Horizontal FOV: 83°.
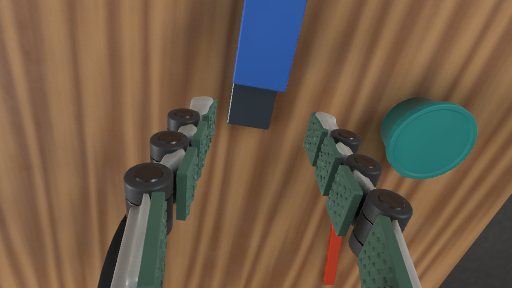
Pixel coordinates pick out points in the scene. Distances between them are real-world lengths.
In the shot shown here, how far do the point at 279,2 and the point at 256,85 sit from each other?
70 millimetres

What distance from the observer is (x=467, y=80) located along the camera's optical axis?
33.2 centimetres

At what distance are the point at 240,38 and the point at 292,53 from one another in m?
0.046

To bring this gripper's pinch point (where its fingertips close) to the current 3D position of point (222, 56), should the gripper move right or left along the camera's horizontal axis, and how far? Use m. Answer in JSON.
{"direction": "left", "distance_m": 0.040}

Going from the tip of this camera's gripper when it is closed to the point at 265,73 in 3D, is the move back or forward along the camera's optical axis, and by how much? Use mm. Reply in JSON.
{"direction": "forward", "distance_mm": 108}

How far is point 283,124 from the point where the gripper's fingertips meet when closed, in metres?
0.209

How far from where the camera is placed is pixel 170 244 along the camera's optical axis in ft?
1.493

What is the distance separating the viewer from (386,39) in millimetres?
308

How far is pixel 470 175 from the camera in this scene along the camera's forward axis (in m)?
0.399

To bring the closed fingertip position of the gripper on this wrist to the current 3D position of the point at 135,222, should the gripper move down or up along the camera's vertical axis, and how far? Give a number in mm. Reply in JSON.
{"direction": "down", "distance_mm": 25}

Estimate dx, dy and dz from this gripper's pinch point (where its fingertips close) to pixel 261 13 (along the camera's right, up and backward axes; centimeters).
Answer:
(0.1, 10.3, -8.4)

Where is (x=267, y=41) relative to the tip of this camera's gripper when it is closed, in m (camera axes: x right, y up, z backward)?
(0.006, 0.084, -0.094)

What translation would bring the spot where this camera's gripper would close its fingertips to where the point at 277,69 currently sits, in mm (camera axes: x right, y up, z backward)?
(16, 63, -106)

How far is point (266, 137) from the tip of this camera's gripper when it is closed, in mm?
215

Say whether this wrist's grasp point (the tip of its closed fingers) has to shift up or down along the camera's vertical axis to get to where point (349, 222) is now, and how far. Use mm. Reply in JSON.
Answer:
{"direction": "down", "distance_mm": 32}

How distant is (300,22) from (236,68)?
0.216ft

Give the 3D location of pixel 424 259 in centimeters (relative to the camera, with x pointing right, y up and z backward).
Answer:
(28.3, -19.4, -48.3)

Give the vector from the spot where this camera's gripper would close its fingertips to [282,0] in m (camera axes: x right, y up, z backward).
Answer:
(0.018, 0.111, -0.079)

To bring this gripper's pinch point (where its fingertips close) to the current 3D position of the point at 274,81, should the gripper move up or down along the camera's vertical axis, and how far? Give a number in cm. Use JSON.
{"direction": "up", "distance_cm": 5.3}

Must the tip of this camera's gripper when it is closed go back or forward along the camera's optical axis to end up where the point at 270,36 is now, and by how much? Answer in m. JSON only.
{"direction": "forward", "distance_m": 0.092}
